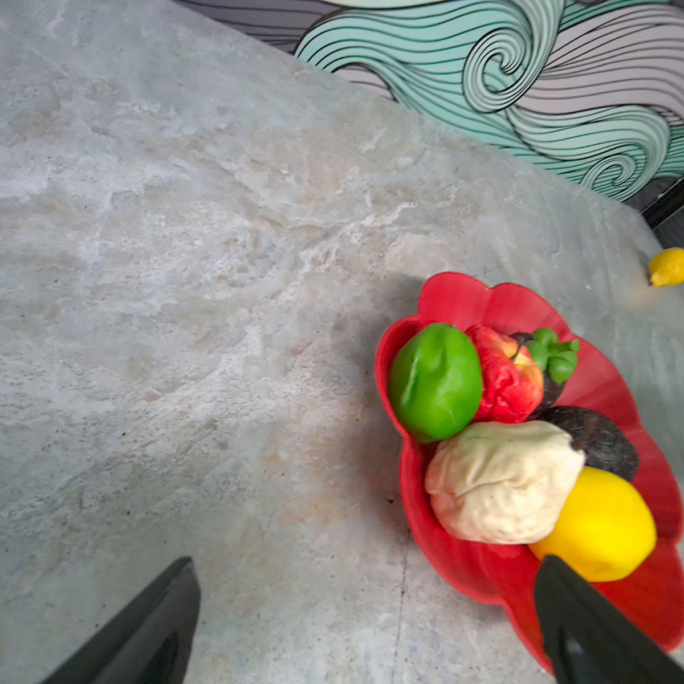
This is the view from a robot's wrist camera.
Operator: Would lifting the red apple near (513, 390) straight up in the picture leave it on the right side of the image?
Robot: Yes.
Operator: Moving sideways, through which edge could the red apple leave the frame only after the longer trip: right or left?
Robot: Left.
